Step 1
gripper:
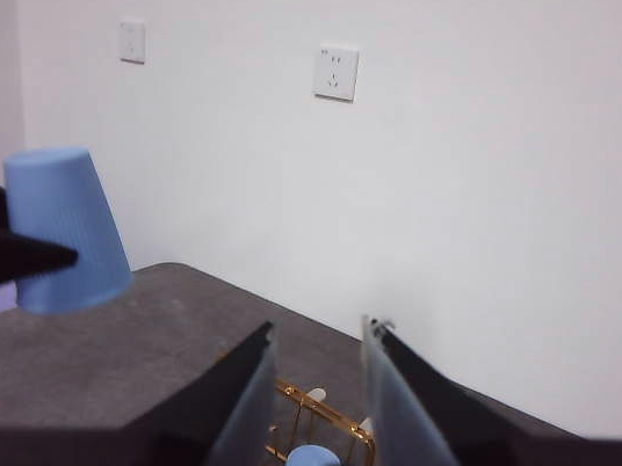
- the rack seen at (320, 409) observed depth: 0.577 meters
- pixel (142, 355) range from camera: 0.919 meters
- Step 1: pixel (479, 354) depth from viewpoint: 0.915 meters
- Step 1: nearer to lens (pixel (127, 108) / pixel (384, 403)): pixel (384, 403)
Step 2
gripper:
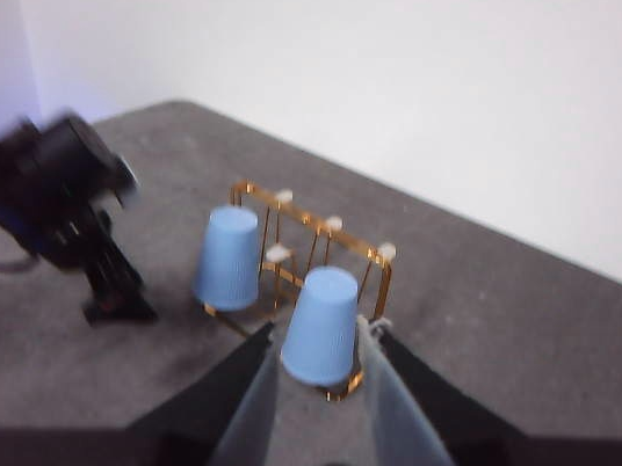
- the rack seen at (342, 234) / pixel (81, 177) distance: 0.262 meters
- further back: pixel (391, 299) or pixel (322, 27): pixel (322, 27)
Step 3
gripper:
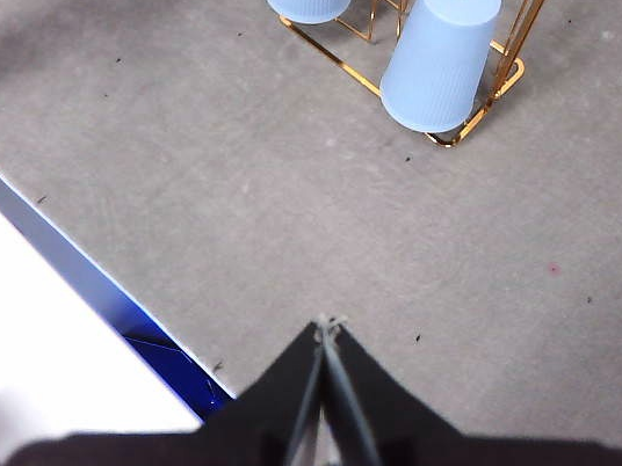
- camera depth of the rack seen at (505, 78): 0.464 meters
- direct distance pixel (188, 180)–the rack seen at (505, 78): 0.298 meters
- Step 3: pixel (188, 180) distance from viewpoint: 0.476 meters
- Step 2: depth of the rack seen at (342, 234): 0.566 meters
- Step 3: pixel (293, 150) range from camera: 0.487 meters
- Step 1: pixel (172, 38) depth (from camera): 1.110 meters
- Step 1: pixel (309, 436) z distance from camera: 0.773 meters
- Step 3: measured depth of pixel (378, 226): 0.459 meters
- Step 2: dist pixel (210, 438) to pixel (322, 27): 0.957 meters
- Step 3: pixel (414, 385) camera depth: 0.411 meters
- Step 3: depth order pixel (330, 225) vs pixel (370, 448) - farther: pixel (330, 225)
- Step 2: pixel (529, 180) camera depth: 0.852 meters
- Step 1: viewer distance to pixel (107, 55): 1.225 meters
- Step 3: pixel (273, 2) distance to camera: 0.479 meters
